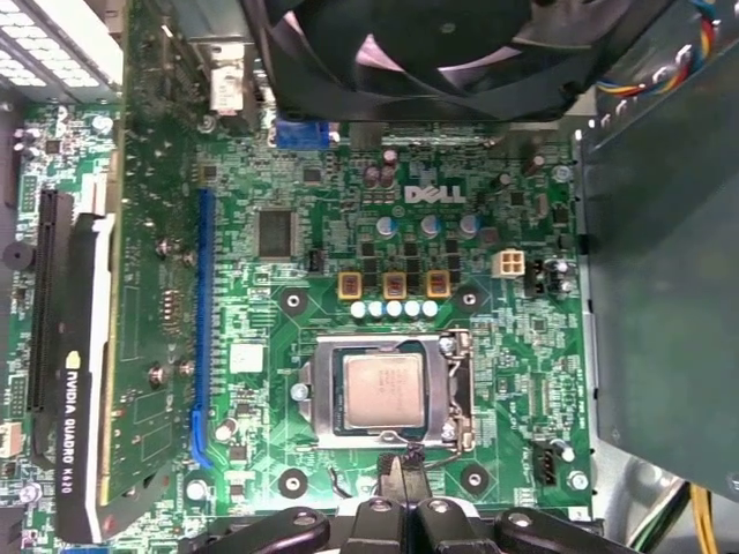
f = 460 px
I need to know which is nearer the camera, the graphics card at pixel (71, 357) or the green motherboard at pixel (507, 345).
the graphics card
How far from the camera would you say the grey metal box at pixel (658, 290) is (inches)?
about 6.4 in
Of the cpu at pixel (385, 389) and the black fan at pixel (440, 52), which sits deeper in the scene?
the cpu
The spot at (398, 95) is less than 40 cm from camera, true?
yes
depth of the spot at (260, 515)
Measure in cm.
about 18.5 cm
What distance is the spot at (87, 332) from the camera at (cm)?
about 12.2 cm
